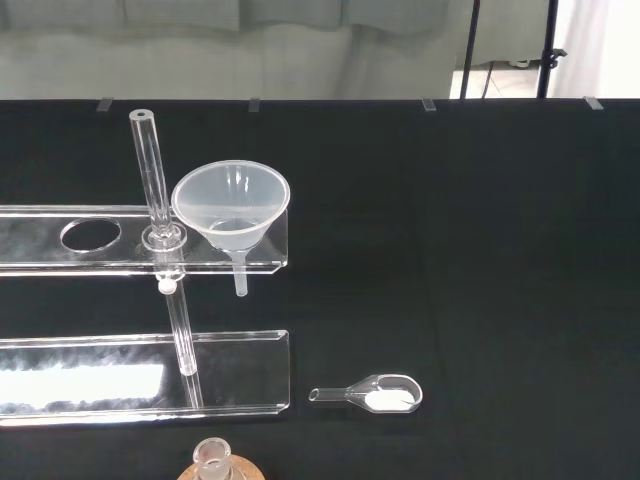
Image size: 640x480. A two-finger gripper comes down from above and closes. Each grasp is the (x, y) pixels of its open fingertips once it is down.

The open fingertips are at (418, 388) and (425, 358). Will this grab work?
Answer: No

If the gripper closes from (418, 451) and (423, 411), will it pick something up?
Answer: No

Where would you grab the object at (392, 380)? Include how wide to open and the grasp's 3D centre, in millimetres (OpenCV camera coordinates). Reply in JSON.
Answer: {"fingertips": [[385, 405], [390, 373]], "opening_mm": 38, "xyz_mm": [63, 144, 593]}

